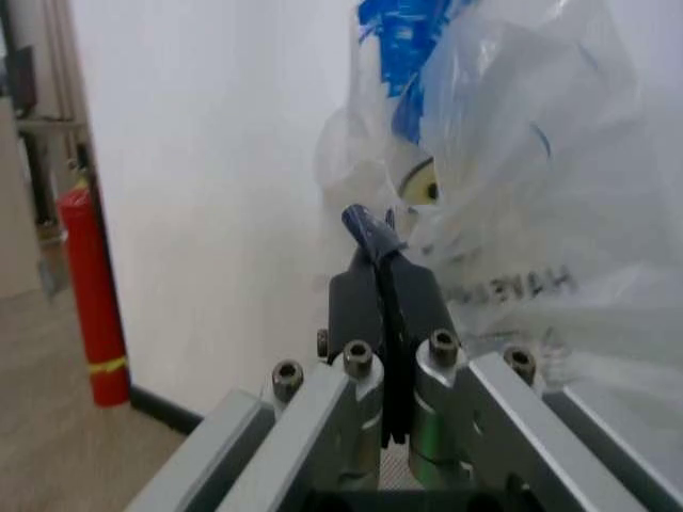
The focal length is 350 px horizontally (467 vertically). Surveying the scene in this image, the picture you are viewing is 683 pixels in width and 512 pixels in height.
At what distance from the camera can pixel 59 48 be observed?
8.162 ft

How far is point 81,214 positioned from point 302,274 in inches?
24.31

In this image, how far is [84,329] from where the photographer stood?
2.881ft

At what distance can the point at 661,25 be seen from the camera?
12.72 inches

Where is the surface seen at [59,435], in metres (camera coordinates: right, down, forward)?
(-0.663, 0.322, 0.817)

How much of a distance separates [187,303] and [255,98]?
1.180 ft

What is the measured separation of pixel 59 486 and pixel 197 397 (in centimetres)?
28.4

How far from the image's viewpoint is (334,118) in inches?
19.40

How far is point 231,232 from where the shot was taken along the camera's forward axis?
62.7 centimetres

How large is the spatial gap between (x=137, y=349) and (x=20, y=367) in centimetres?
57.7

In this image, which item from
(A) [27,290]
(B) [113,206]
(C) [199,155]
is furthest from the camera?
(A) [27,290]

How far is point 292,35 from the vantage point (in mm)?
503

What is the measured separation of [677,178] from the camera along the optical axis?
1.091 feet

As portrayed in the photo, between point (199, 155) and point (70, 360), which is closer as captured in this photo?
point (199, 155)

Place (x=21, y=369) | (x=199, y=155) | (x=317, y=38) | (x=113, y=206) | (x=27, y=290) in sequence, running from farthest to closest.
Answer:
(x=27, y=290), (x=21, y=369), (x=113, y=206), (x=199, y=155), (x=317, y=38)

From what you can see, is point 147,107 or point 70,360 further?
point 70,360

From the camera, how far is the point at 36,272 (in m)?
1.752

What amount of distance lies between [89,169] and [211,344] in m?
0.478

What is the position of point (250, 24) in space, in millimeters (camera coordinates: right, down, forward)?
(-134, -270, 534)

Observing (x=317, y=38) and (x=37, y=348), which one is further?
(x=37, y=348)

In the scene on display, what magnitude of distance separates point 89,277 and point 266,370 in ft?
1.756

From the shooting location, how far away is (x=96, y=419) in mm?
865

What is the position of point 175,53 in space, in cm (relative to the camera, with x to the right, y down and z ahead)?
(-28.9, -27.2, 61.7)
